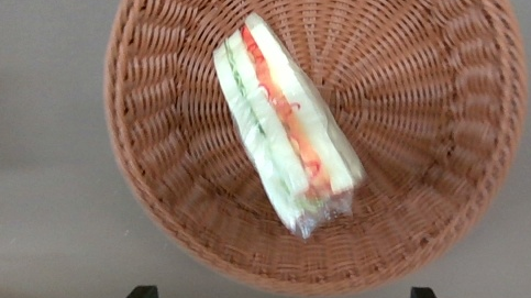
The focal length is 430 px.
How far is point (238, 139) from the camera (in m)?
0.342
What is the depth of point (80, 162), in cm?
36.1
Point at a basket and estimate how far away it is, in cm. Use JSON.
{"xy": [185, 217], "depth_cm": 33.3}
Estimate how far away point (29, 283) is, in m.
0.393
